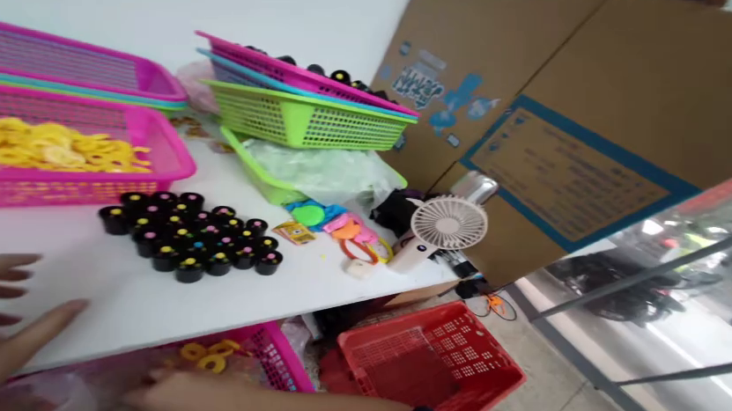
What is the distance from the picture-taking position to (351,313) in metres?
1.036

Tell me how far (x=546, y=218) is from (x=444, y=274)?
0.224 m

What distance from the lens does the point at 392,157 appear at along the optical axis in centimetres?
85.1

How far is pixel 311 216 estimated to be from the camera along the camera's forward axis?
1.677 feet

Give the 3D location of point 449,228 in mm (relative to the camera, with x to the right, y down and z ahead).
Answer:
(121, 46, 397)

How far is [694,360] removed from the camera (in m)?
2.664

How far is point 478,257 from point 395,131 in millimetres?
409

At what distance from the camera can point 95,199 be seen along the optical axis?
1.215ft

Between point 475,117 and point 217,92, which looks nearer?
point 217,92

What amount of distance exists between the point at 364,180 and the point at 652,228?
847.3 centimetres

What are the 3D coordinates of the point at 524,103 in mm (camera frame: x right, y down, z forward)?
(274, -226, 513)

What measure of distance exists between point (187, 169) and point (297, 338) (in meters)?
0.743

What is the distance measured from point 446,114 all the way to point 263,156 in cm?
42.1

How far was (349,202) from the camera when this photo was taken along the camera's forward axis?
557 mm

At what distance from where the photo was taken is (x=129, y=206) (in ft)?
1.224

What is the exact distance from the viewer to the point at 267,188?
20.25 inches

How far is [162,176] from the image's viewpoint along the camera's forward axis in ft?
1.348

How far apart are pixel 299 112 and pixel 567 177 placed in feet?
1.424

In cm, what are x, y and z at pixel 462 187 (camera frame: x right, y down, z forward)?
(14.7, -3.3, 42.7)
